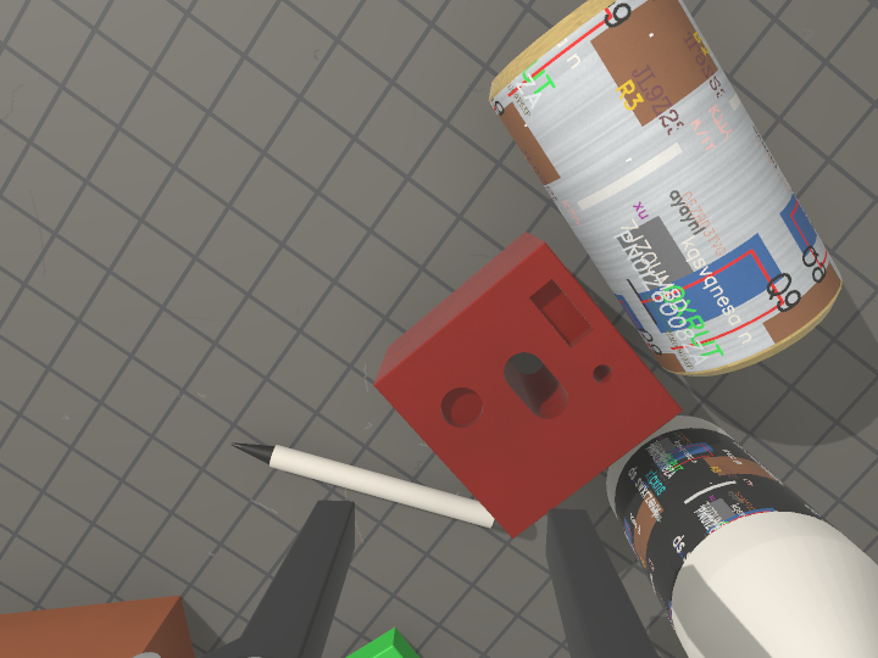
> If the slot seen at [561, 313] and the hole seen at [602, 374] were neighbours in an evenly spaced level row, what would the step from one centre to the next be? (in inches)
1.0 inches
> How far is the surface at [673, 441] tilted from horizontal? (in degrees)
90°
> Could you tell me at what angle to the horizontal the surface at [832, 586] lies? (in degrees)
59°
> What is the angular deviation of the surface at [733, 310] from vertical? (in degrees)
73°
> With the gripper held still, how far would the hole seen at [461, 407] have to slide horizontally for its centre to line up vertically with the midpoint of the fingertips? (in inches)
0.2 inches
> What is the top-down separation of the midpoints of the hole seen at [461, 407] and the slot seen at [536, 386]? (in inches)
1.0 inches
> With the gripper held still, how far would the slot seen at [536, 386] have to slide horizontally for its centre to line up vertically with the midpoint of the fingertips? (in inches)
1.2 inches
